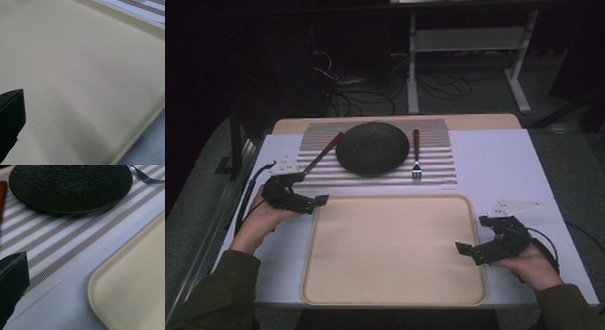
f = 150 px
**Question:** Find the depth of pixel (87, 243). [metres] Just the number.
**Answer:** 0.199

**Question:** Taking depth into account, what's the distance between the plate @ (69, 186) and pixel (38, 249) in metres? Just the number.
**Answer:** 0.134

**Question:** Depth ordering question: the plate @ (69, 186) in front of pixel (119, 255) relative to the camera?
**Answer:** no

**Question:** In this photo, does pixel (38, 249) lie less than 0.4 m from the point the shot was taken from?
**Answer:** yes

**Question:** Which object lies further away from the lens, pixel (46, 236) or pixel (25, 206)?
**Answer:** pixel (25, 206)

